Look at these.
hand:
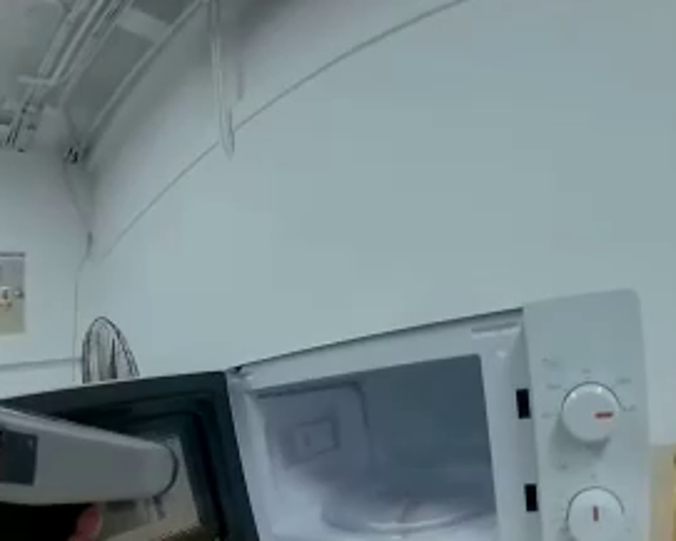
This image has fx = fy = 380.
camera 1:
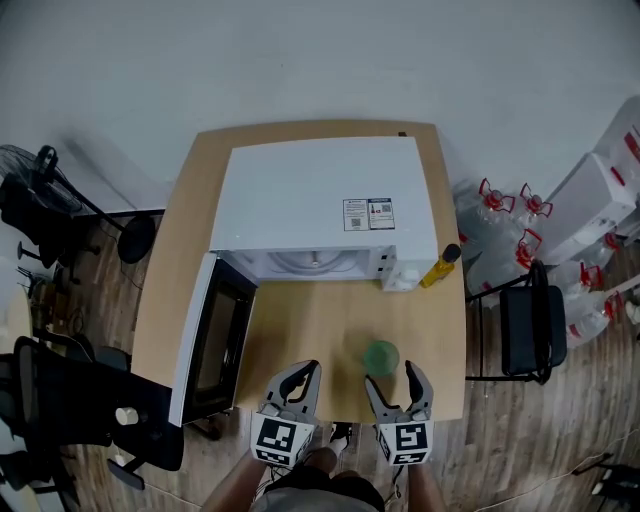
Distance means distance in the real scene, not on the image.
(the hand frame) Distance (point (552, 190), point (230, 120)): 1.362 meters
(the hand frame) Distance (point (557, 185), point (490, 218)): 0.183 meters
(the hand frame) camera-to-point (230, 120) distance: 1.731 meters
